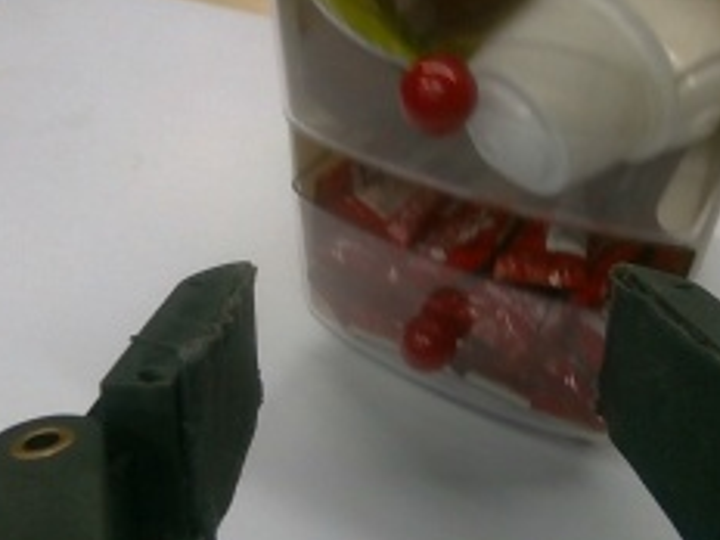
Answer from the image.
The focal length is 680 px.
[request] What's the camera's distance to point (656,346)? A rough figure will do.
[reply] Roughly 3 in.
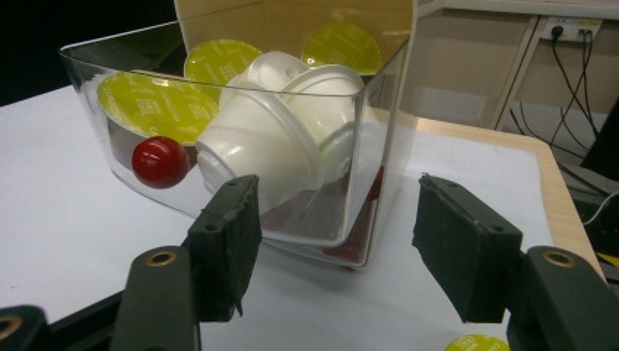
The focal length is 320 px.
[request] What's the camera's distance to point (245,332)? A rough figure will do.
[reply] Roughly 8 in.
